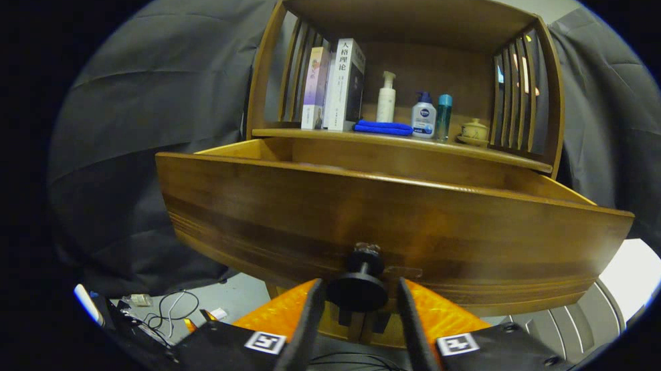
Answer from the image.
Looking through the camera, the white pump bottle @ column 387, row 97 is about 0.518 m away.
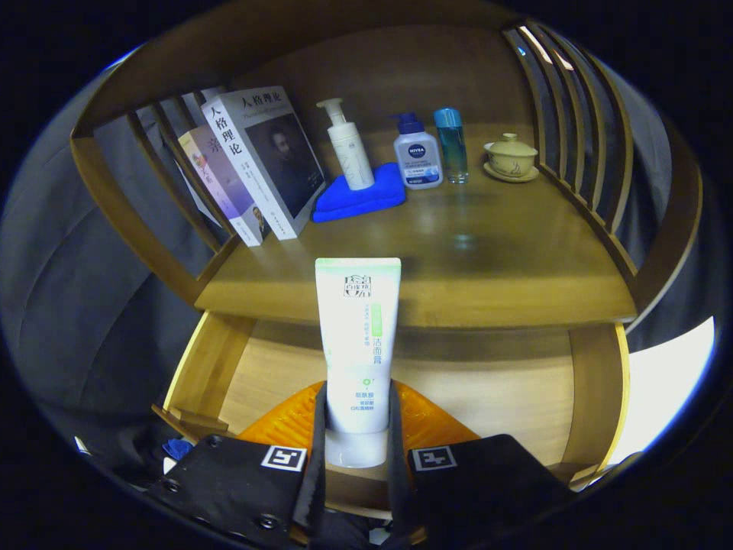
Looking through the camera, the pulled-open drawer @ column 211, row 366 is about 0.300 m away.
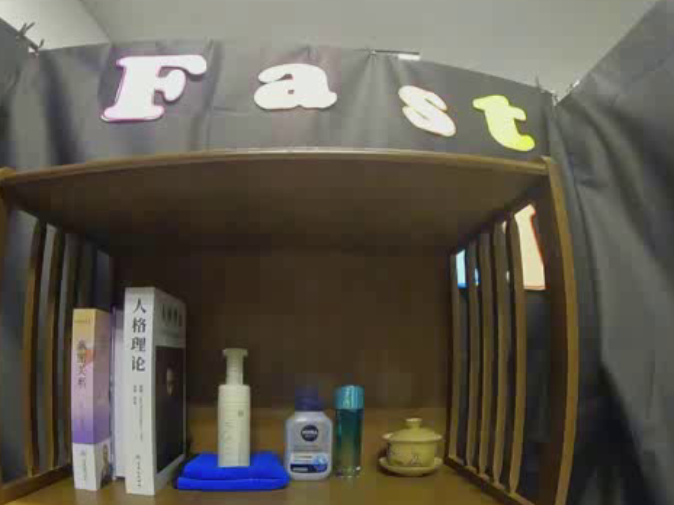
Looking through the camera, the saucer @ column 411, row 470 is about 0.560 m away.
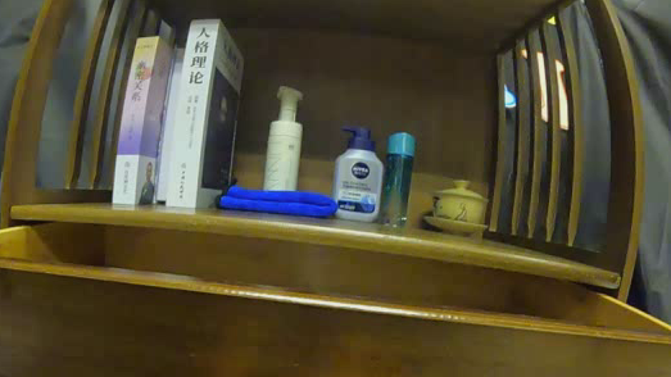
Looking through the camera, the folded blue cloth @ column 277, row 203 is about 0.485 m away.
